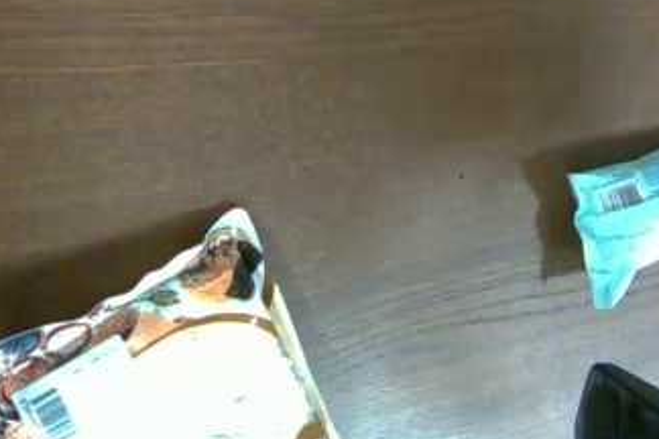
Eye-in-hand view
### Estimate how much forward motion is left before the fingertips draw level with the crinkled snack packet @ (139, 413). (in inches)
5.6 inches.

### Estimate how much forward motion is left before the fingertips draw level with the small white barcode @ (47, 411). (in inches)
5.1 inches.

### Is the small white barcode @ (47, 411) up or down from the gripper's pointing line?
Down.

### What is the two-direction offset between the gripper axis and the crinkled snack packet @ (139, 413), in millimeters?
51 millimeters left and 150 millimeters down.

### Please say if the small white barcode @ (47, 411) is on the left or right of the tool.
Left.

